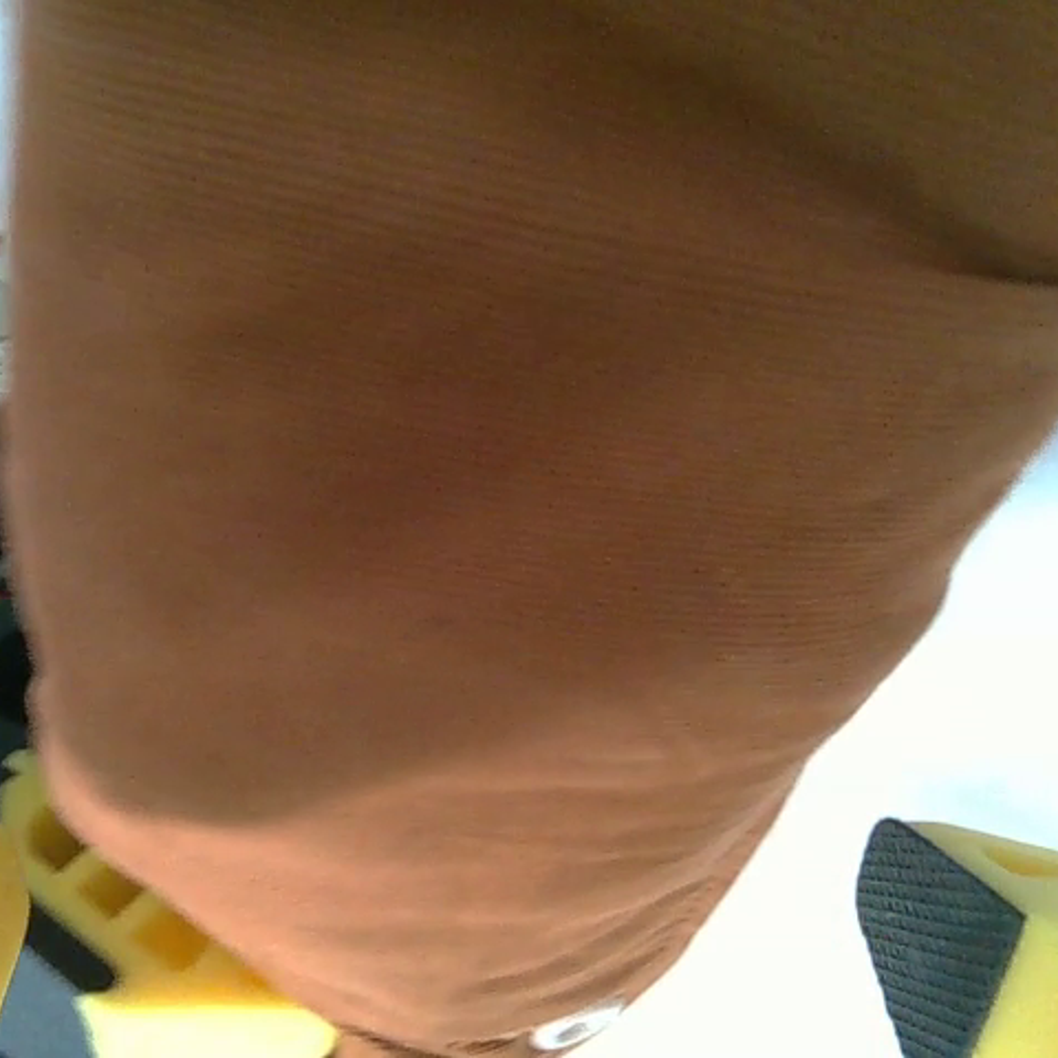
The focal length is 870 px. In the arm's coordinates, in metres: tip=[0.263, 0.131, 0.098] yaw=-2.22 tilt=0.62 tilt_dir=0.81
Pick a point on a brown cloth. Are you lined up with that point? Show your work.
Brown cloth: at (527, 395)
Where the gripper would land, going straight down: (449, 866)
Error right in the picture ~ 0.012 m
Error up in the picture ~ 0.054 m
Picture right, in the arm's axes = (cos(yaw), sin(yaw)) = (cos(-2.22), sin(-2.22)) = (-0.605, -0.797)
Picture up, in the arm's axes = (-sin(yaw), cos(yaw)) = (0.797, -0.605)
Move = error right * picture right + error up * picture up = 0.012 * (-0.605, -0.797) + 0.054 * (0.797, -0.605) = (0.036, -0.042) m
New position = tip + move = (0.263, 0.131) + (0.036, -0.042) = (0.299, 0.089) m
Distance to move = sqrt(0.036**2 + (-0.042)**2) = 0.055 m
Lined up (within 0.02 m)? 0.055 >= 0.02, so no
